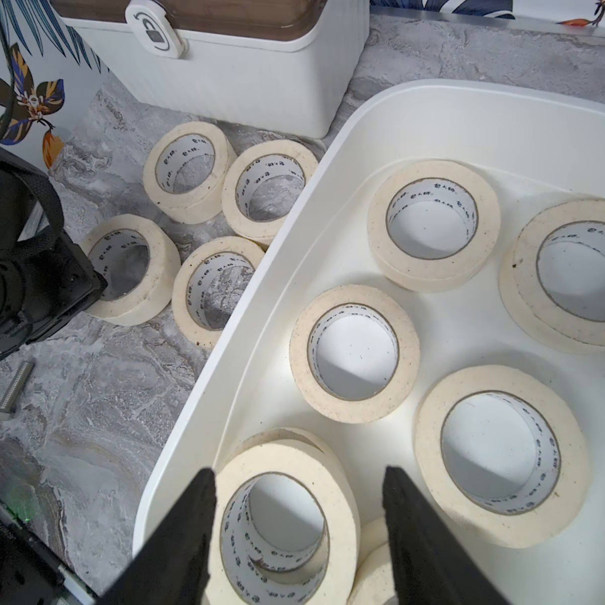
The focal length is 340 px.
Looking down the gripper's axis, the fingertips are behind the top roll at pixel (x=434, y=210) by 30.2 cm.
To reach the top roll at pixel (x=434, y=210), the hand has to go right.
In the tool frame, the up-or-down offset from the tool line to the top roll at pixel (x=434, y=210) is 0.2 cm up.
